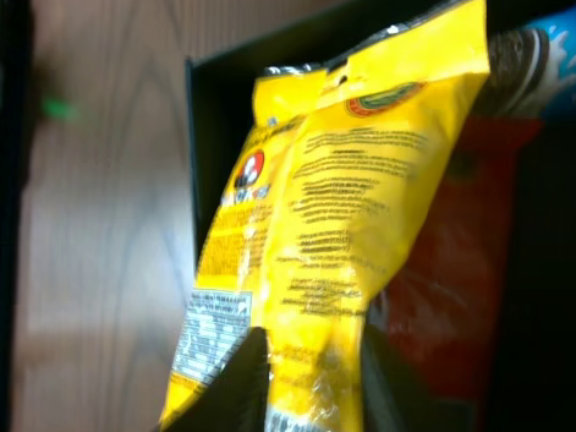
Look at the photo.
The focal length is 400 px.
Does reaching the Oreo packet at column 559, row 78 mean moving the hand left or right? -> right
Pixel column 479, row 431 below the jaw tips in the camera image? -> yes
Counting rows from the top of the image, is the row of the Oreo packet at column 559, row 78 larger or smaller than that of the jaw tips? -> smaller
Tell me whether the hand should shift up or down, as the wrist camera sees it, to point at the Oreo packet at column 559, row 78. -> up
